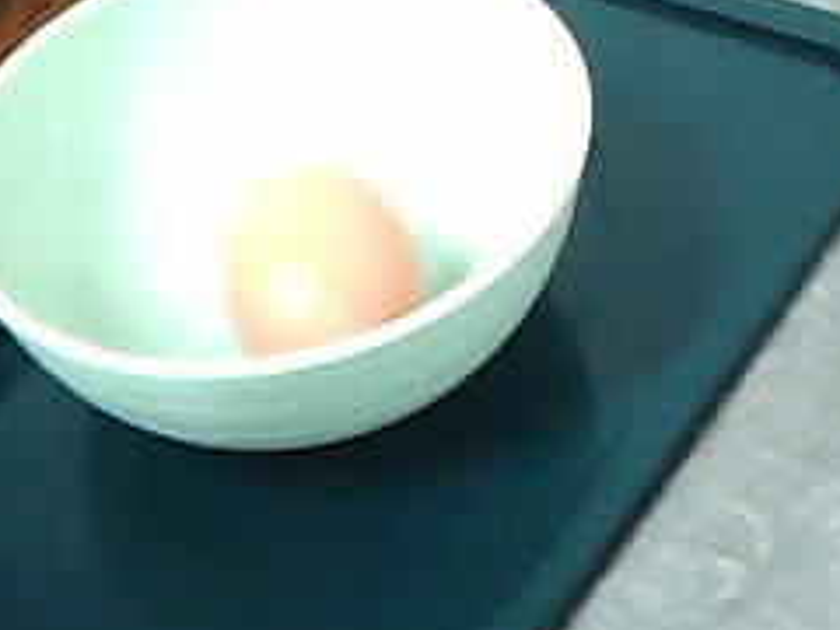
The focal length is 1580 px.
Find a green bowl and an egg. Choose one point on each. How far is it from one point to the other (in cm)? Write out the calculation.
Green bowl: at (449, 61), depth ≈ 35.7 cm
Egg: at (320, 260), depth ≈ 33.5 cm
Difference across the image ≈ 5.5 cm
Depth difference = 35.7 - 33.5 = 2.2 cm
Total distance = √(difference across the image² + depth difference²) = √(5.5² + 2.2²) = 5.9 cm
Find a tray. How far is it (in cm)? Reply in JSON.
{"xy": [747, 99], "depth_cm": 39.2}
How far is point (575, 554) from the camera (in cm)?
31.2
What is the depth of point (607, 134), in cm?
39.2
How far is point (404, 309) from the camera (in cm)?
33.0
